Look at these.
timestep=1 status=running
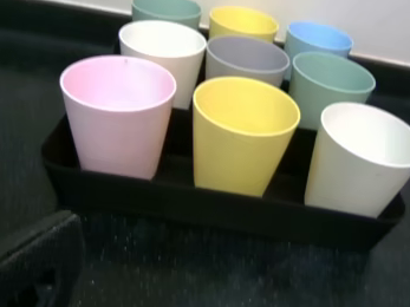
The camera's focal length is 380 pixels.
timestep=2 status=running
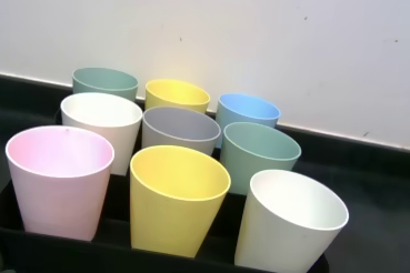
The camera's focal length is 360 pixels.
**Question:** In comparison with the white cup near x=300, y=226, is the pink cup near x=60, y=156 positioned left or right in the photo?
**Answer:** left

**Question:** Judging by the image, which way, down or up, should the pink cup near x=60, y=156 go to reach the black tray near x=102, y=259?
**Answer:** down

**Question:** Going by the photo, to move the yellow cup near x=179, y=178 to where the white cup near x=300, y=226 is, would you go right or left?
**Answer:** right

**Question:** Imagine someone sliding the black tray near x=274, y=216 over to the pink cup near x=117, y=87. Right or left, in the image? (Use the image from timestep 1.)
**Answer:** left

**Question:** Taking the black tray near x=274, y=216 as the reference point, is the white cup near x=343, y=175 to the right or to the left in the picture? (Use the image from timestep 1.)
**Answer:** right

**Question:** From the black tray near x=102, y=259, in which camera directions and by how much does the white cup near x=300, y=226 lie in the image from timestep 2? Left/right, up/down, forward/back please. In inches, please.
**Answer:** 5 to the right, 1 up, 1 back

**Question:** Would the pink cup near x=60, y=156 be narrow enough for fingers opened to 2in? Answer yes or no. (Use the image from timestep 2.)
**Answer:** no

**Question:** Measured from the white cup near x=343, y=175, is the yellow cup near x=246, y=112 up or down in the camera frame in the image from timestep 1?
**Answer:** up

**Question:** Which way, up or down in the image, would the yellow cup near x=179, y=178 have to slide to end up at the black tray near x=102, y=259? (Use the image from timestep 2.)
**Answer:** down

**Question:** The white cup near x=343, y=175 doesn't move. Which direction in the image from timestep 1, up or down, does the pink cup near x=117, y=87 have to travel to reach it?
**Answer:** down

